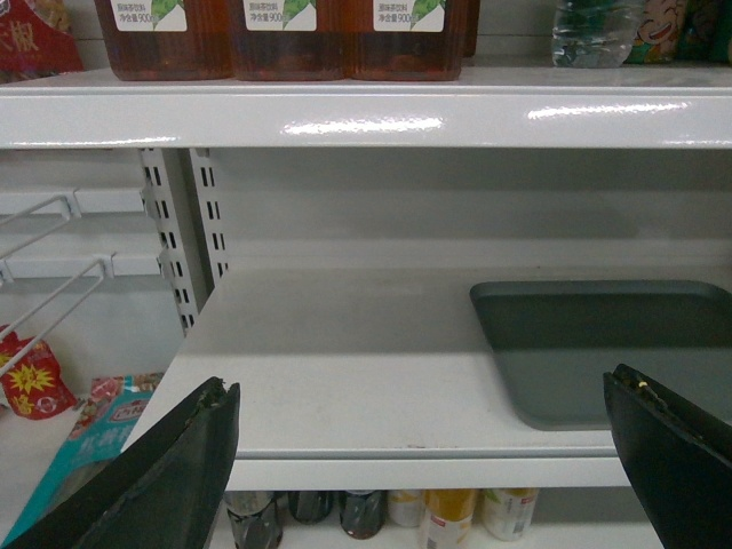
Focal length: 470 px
The along-axis distance from the fingertips to the shelf board at [494, 117] works out to 17.5 cm.
The lateral and vertical move bringing the gripper in line with the shelf board at [494, 117] is 5.4 cm to the right and 2.3 cm up.
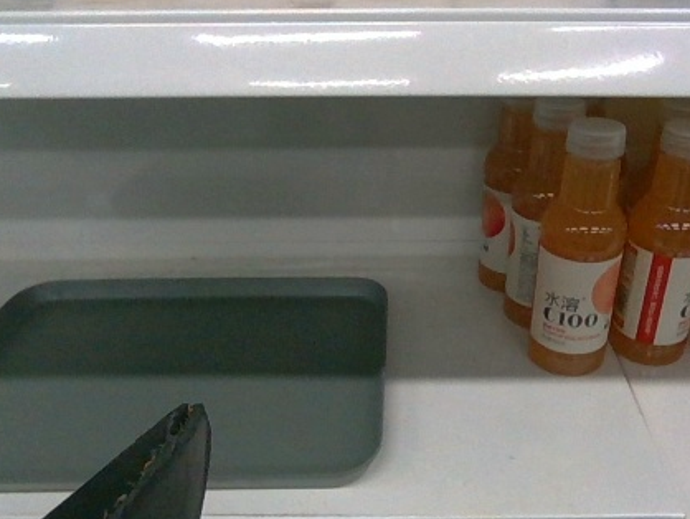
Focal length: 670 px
The along-axis distance from the fingertips to the shelf board at [510, 466] works out to 23.9 cm.
The lateral and vertical move bringing the gripper in line with the tray is 10.4 cm to the left and 25.6 cm down.
